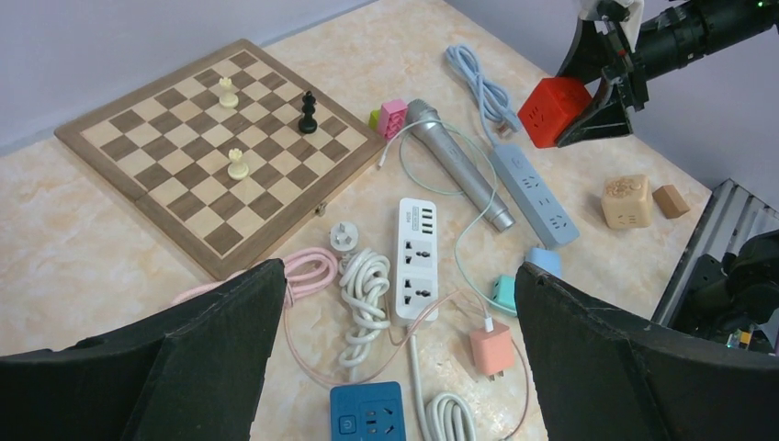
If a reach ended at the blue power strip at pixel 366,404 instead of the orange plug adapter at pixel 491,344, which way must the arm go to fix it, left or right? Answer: right
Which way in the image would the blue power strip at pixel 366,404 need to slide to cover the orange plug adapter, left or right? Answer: right
